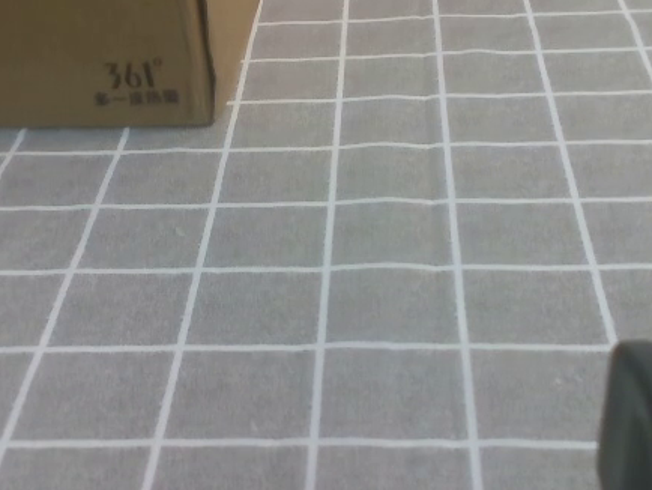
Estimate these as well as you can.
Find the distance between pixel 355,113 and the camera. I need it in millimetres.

408 mm.

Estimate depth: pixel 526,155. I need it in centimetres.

37.7 cm.

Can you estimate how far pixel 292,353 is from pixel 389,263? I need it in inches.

2.1 in.

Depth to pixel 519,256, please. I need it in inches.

13.0 in.

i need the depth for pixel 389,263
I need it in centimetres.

33.0 cm.

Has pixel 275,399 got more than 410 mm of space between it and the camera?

No.

